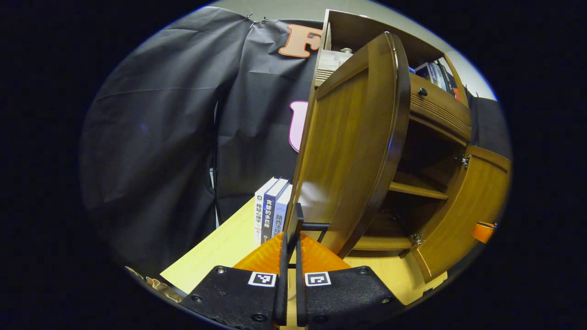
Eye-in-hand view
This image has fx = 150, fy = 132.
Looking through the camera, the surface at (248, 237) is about 47.8 cm away.
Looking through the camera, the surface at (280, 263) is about 8.1 cm away.
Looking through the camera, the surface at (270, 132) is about 67.3 cm away.
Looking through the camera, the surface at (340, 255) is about 10.9 cm away.
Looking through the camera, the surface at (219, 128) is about 56.5 cm away.
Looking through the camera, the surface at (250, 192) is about 74.6 cm away.
